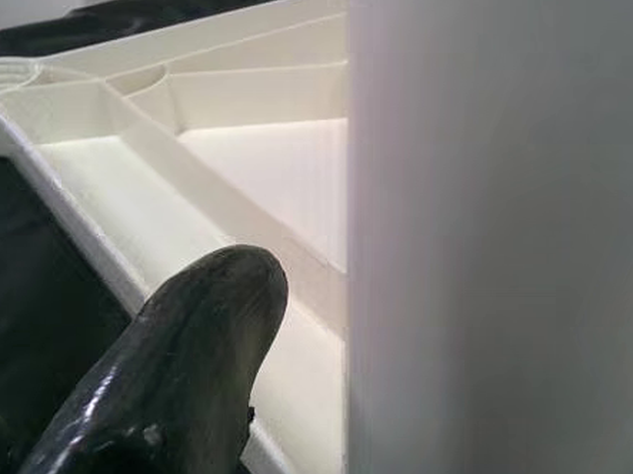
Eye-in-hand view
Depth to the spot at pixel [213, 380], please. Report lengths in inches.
2.7
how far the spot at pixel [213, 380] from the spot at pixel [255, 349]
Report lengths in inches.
0.5
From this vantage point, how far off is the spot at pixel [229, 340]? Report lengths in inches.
2.9
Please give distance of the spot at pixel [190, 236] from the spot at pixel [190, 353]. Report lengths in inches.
6.0
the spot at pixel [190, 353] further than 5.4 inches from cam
no
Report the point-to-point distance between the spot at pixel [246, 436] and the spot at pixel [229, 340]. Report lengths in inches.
0.6
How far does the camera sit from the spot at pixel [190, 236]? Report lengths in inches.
8.5
